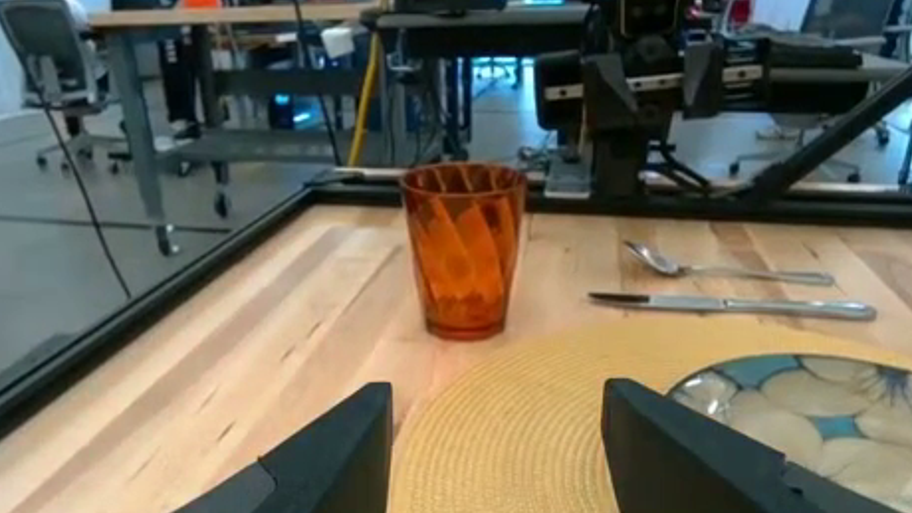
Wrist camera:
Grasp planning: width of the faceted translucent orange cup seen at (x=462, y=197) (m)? 0.07 m
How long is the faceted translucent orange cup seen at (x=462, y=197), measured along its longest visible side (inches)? 5 in
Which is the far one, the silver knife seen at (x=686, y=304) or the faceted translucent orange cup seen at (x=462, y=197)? the silver knife
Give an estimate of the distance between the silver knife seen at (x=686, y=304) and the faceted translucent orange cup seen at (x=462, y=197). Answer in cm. 21 cm
